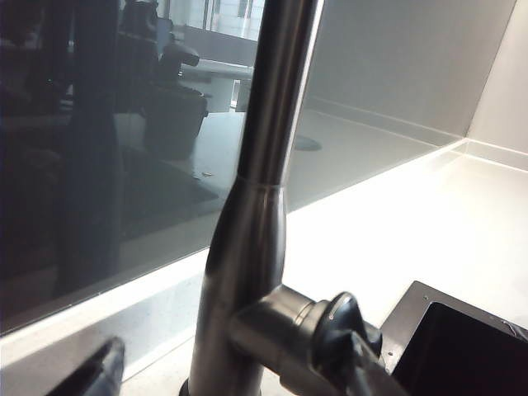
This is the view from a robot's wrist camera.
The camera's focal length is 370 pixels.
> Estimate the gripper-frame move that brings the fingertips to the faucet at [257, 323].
right: 0.2 centimetres / down: 5.7 centimetres / forward: 6.1 centimetres
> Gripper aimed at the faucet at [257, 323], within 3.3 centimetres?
nope
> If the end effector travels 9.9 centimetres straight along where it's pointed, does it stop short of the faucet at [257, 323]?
nope
